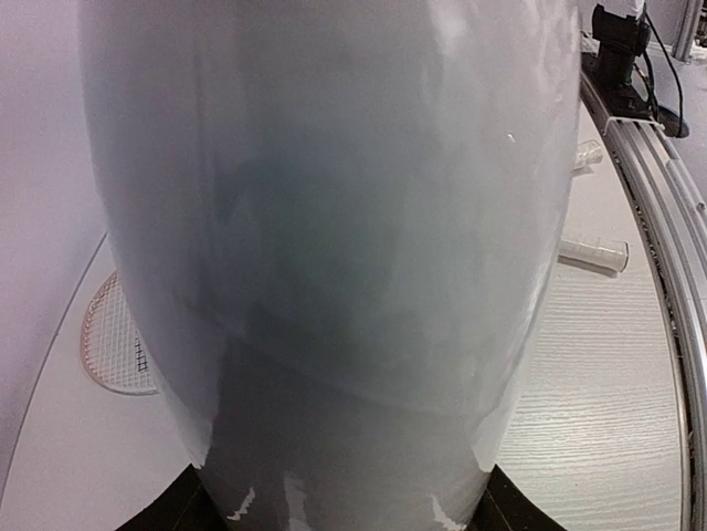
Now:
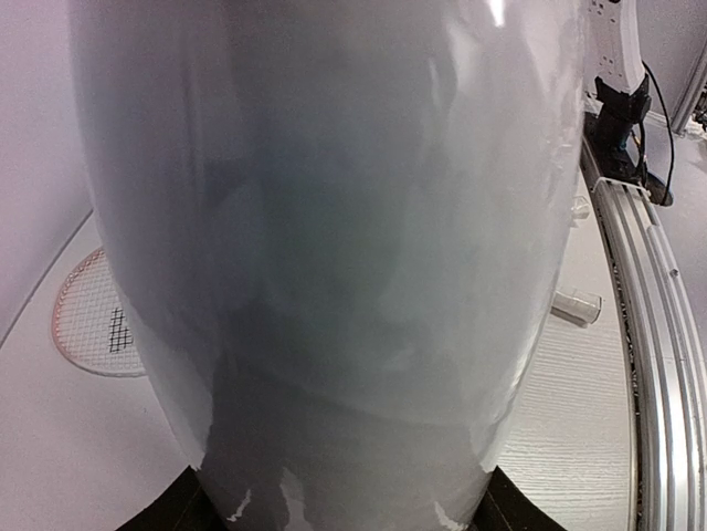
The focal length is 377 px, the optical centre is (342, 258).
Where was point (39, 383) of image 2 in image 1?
[76, 411]
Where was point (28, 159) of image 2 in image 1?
[33, 198]
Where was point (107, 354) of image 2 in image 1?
[136, 373]
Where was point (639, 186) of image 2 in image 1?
[651, 121]
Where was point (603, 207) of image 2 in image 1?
[617, 148]
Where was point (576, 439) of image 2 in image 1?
[618, 397]
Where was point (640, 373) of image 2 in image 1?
[678, 318]
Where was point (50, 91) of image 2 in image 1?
[42, 128]
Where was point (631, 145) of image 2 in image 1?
[636, 79]
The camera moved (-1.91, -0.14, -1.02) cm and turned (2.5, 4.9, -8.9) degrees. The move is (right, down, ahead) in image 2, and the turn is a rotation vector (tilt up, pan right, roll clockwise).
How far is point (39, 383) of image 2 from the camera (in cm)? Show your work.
In image 1: (76, 411)
Lens distortion: too large to triangulate
Depth by eye ≈ 30.5 cm
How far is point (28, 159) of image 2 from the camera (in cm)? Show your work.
In image 1: (33, 198)
Lens distortion: too large to triangulate
Depth by eye ≈ 36.4 cm
